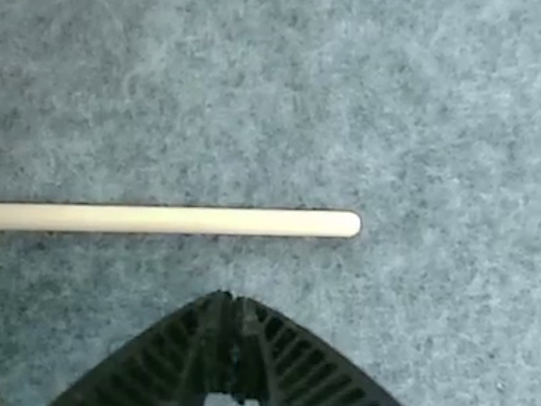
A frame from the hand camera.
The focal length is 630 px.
distance from camera to the spot at pixel (18,312) (mm)	136
distance camera to the spot at pixel (257,378) (mm)	109
estimated depth of the spot at pixel (381,220) (mm)	143
lens-to-spot at pixel (402,273) distance (mm)	142
the spot at pixel (531,237) range from camera (mm)	144
